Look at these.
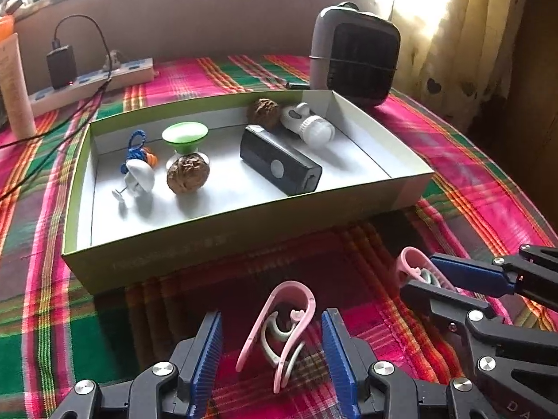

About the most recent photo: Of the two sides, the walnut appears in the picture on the left.
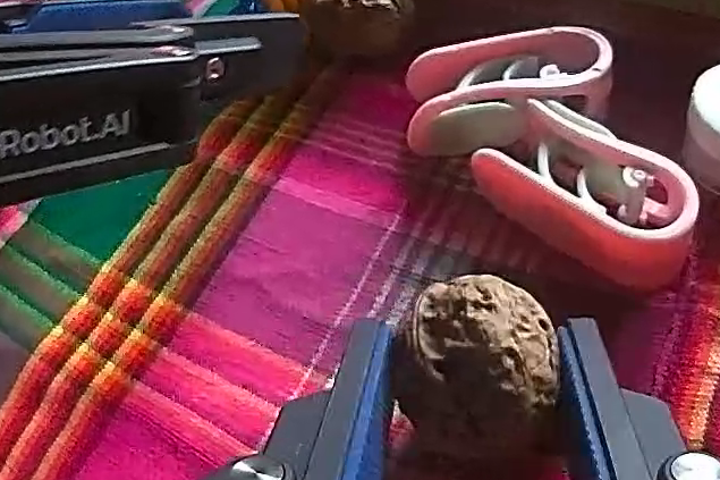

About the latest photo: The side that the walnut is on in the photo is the right.
